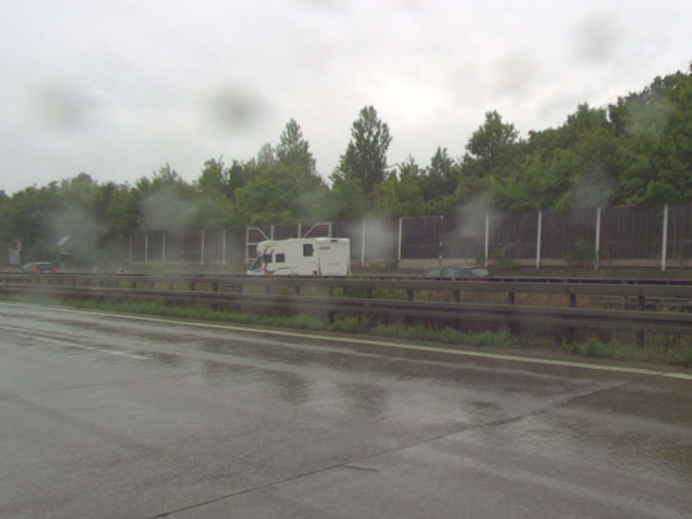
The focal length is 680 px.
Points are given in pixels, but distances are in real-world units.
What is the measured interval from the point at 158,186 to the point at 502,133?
139 ft

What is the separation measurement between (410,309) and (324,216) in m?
42.9

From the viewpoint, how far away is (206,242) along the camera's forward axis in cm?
7010

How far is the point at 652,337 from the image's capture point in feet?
35.0

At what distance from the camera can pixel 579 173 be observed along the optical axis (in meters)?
38.6

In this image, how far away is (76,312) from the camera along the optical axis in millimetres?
24109

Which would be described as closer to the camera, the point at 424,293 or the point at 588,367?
the point at 588,367

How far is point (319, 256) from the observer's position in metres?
35.9

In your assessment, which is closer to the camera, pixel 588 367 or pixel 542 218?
pixel 588 367

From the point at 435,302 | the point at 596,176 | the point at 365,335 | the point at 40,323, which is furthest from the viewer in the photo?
the point at 596,176

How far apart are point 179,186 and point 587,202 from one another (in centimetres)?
5355

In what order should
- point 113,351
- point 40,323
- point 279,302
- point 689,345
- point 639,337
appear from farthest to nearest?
point 40,323 > point 279,302 > point 113,351 > point 639,337 > point 689,345

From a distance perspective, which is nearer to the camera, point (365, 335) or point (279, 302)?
point (365, 335)

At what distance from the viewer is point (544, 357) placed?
33.0ft

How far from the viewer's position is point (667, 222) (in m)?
34.4

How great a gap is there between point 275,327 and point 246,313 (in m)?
1.48

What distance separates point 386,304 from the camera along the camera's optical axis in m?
14.5

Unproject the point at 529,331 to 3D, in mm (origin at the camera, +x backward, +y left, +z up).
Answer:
(-12037, -3314, -1266)

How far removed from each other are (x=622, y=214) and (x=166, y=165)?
187ft

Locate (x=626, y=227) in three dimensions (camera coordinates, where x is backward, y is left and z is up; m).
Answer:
(-36.06, -15.50, 1.71)

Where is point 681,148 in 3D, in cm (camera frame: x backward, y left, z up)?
(-3488, -1812, 587)

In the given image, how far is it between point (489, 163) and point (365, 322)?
41.0 meters

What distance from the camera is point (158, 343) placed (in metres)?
13.4
